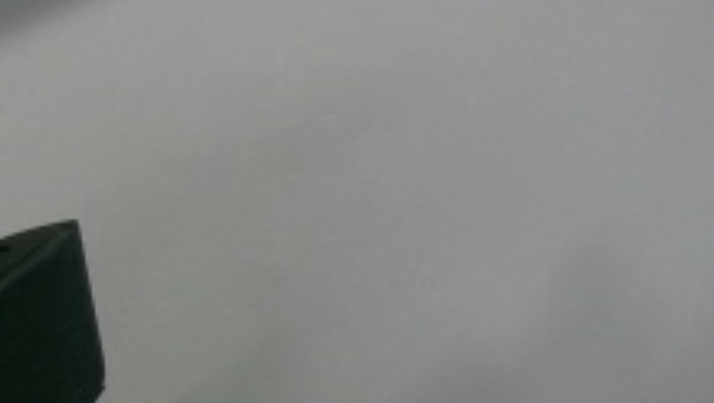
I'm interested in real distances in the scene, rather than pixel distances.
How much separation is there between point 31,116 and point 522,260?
0.107 m

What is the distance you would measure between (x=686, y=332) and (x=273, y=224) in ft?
0.265

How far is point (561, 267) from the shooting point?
0.446ft

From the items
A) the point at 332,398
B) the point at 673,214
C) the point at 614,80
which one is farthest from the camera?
the point at 614,80

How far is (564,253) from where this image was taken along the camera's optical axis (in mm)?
138

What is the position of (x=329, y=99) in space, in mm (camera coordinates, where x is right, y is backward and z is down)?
(-6, -159, -22)

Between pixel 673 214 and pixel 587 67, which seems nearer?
pixel 673 214

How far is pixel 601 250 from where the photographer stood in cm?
13.8

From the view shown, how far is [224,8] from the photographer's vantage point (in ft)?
0.572

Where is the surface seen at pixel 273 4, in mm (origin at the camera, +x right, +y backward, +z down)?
(-20, -175, -46)

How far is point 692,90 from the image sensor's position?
0.163m

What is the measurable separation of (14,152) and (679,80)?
147 millimetres

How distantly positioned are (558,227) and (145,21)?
0.105 meters

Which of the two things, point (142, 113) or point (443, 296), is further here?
point (142, 113)

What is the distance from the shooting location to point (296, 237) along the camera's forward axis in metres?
0.138

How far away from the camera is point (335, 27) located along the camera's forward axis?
0.563 feet

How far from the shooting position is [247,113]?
6.14 inches

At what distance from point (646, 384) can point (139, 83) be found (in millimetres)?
121

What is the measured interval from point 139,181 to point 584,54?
104 millimetres

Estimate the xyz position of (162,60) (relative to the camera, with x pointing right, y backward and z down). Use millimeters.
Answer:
(-44, -165, -31)

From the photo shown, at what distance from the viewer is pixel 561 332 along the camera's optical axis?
0.128 metres

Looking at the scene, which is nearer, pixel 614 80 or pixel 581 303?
pixel 581 303

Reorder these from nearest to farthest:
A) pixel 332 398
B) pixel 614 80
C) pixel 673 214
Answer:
pixel 332 398
pixel 673 214
pixel 614 80
